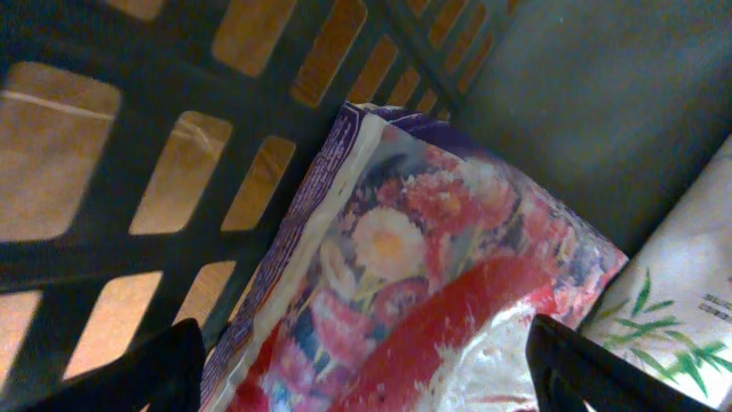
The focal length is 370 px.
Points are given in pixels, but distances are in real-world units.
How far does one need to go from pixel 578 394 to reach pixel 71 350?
102mm

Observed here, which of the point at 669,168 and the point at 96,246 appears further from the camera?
the point at 669,168

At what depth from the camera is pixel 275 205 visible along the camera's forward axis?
10.4 centimetres

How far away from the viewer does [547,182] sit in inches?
6.84

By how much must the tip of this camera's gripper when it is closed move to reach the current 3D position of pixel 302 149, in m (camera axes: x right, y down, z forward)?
(-0.016, -0.049, 0.006)

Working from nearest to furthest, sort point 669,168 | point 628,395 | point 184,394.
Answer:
point 628,395
point 184,394
point 669,168

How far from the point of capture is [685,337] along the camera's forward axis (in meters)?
0.12

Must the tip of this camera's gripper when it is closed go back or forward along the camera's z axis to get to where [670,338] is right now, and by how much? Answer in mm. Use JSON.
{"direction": "forward", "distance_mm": 31}

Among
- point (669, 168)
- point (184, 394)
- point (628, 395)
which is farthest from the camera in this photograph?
point (669, 168)

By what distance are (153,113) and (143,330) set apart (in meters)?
0.06

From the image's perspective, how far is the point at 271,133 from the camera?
0.09 meters

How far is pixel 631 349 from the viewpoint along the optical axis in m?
0.13

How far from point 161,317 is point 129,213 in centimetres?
3.4

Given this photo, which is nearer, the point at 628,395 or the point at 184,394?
the point at 628,395

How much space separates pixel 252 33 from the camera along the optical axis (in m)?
0.07

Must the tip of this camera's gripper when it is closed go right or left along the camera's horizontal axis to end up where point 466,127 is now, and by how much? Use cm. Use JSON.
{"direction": "right", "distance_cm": 5.0}

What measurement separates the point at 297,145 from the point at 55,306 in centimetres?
6.1

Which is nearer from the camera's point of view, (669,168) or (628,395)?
(628,395)

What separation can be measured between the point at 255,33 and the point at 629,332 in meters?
0.16

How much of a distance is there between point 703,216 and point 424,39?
0.12 m

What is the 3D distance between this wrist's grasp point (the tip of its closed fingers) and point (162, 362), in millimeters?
46

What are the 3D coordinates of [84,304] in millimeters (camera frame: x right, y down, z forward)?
(-55, 19, 71)

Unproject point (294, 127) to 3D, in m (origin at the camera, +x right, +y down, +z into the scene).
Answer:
(-0.018, -0.020, 0.094)

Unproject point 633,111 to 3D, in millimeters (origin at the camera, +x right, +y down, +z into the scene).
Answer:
(117, -42, 161)

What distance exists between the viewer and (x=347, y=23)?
0.295 feet

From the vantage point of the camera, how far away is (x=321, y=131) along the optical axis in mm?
104

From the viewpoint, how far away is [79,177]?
59 millimetres
